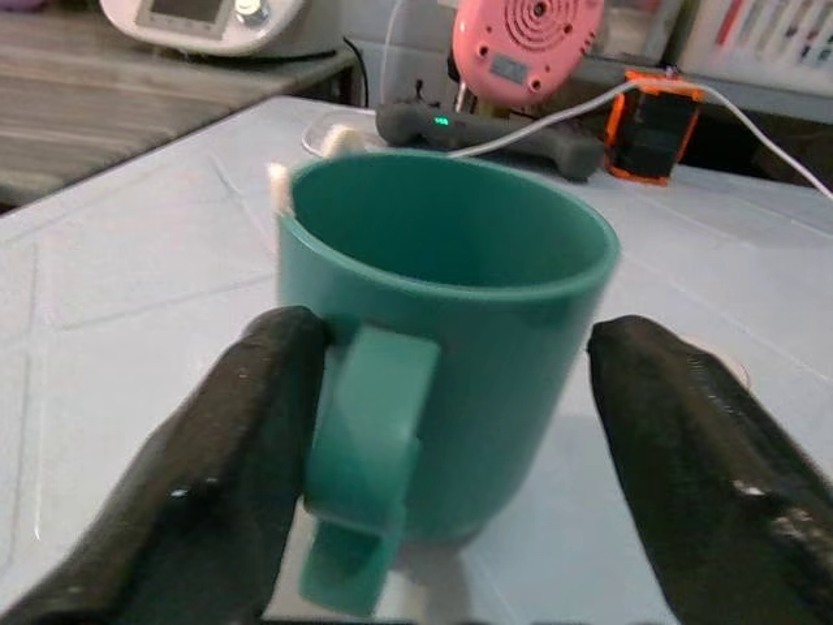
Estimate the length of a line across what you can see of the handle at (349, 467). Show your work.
Physical size: about 1.5 cm
Endpoints: (310, 459), (409, 480)
Size in pixels = sqrt((409 - 310)^2 + (480 - 459)^2) = 101 px
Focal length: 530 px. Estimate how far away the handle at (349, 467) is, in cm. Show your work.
Distance from the camera = focal length * physical size / size in pixels = 530 * 1.5 / 101 = 7.9 cm
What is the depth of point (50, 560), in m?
0.140
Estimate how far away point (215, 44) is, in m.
0.647
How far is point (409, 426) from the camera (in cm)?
8.0
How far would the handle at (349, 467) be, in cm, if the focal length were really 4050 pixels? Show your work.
Distance from the camera = focal length * physical size / size in pixels = 4050 * 1.5 / 101 = 60.1 cm
